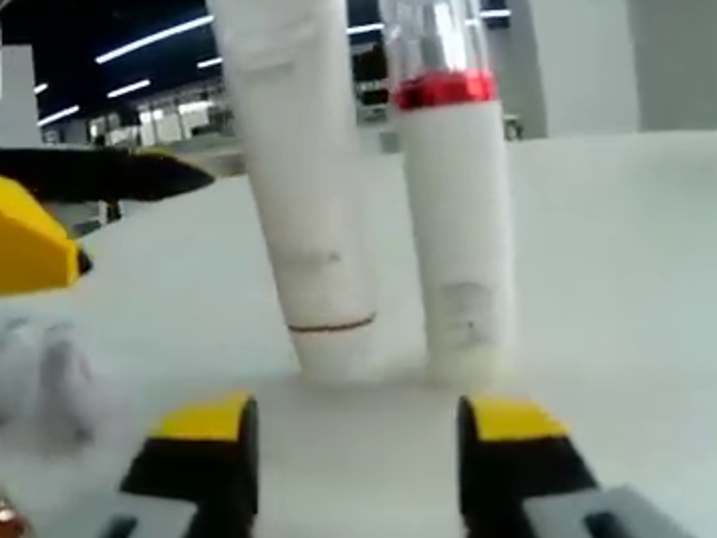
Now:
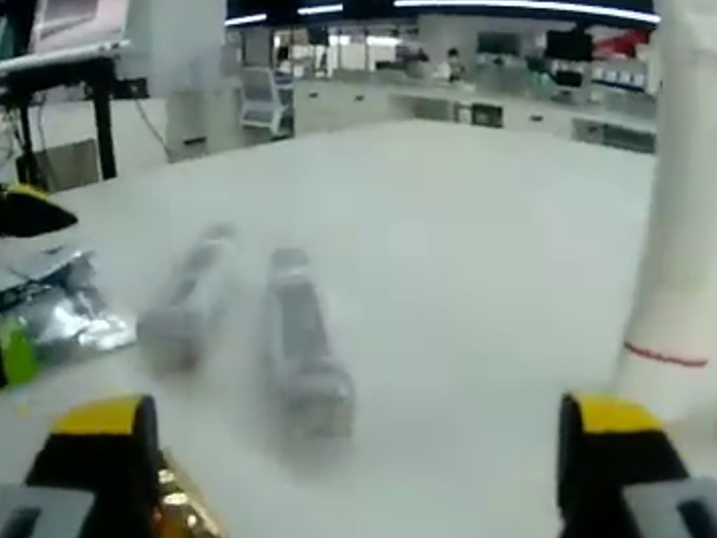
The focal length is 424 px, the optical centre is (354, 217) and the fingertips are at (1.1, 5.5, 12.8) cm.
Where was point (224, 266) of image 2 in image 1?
[18, 347]
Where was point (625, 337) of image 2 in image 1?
[287, 322]
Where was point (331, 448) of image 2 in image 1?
[87, 445]
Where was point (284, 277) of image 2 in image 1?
[52, 341]
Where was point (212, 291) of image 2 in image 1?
[9, 367]
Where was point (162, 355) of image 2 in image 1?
out of view
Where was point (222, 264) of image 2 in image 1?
[16, 346]
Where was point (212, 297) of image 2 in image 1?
[10, 371]
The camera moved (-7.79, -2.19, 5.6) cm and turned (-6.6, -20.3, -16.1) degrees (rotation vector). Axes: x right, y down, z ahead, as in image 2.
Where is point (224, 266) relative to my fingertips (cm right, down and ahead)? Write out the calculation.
Match in image 1: (18, 347)
Lens distortion: too large to triangulate
Depth by eye: about 21.9 cm
Right of the camera: about -7.0 cm
Down from the camera: about 2.6 cm
From the fingertips = (right, down, depth) - fingertips = (-7.0, 2.6, 21.9) - (1.1, 5.5, 12.8) = (-8.1, -2.9, 9.1) cm
If I closed now, would that point be between the fingertips? no
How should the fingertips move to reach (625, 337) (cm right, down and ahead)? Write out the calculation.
Match in image 1: (287, 322)
Lens distortion: too large to triangulate
Depth by eye: about 13.9 cm
Right of the camera: about 10.8 cm
Down from the camera: about 4.8 cm
From the fingertips = (right, down, depth) - fingertips = (10.8, 4.8, 13.9) - (1.1, 5.5, 12.8) = (9.7, -0.7, 1.1) cm
If I closed now, would that point be between the fingertips? no
